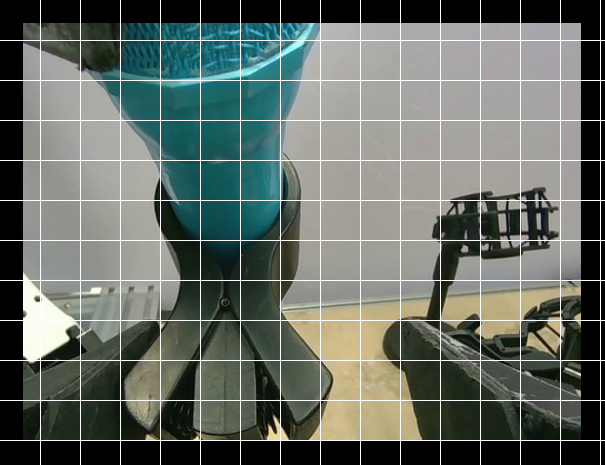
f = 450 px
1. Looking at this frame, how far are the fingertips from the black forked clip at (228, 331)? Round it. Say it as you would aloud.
Three centimetres.
